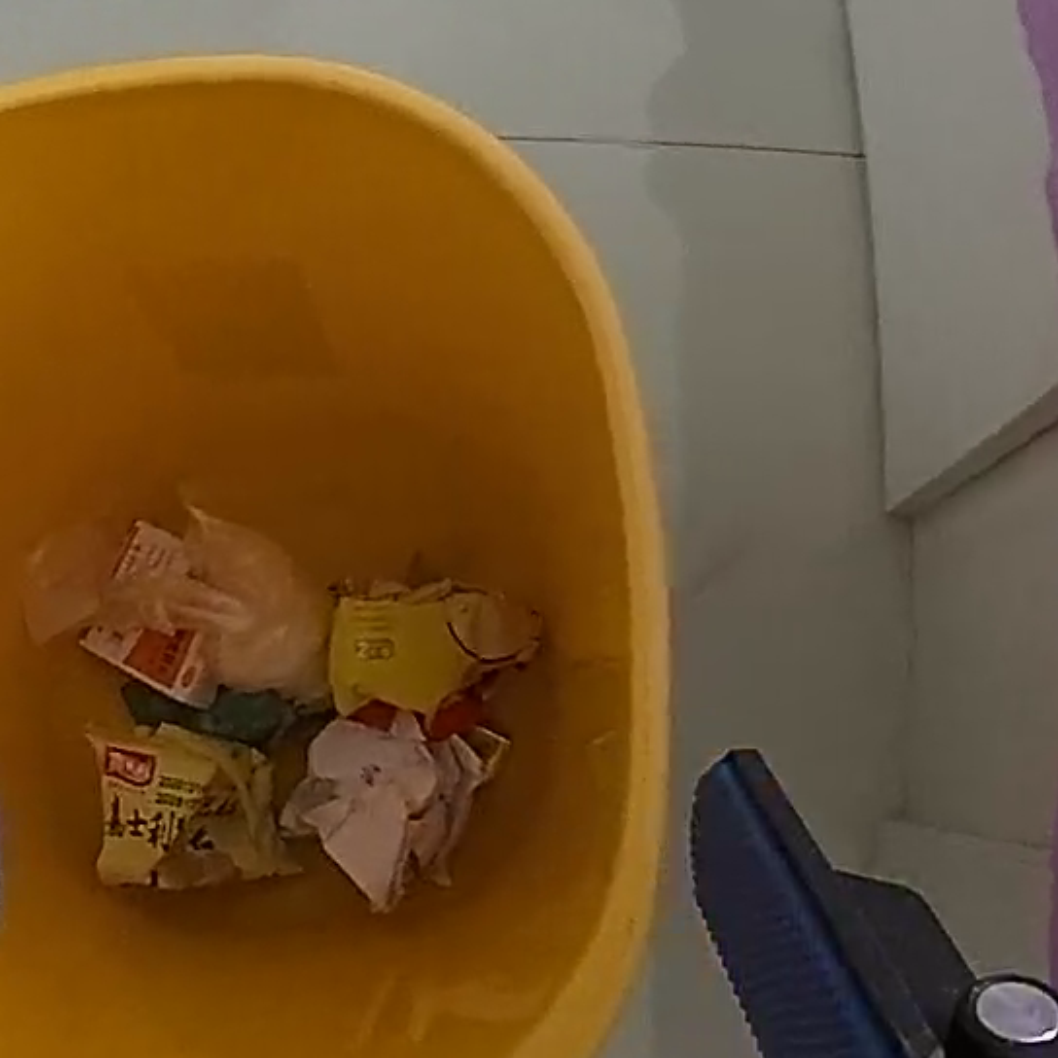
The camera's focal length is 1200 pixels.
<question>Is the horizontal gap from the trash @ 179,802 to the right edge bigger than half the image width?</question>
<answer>Yes.</answer>
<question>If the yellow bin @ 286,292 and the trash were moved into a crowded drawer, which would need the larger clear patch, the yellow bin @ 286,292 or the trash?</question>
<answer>The yellow bin.</answer>
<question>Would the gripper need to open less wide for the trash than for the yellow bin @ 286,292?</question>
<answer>Yes.</answer>
